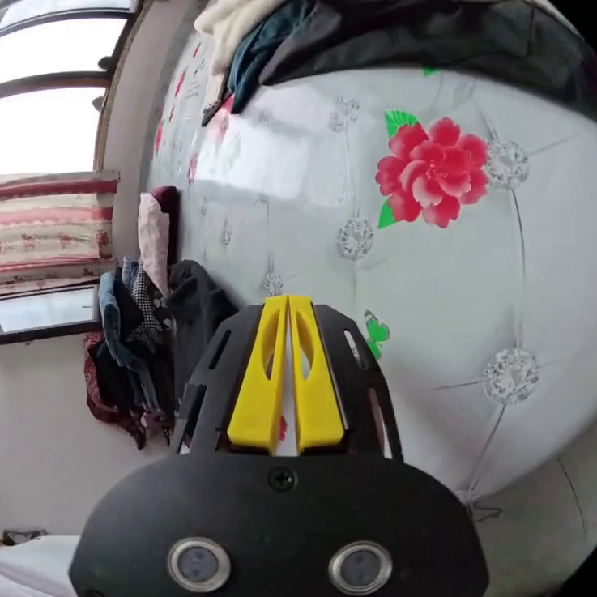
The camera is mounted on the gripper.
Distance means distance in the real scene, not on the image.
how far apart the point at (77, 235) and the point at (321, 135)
201.4 centimetres

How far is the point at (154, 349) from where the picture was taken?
83.6 centimetres

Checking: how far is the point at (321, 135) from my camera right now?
18.5 centimetres

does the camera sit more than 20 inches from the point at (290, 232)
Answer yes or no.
no

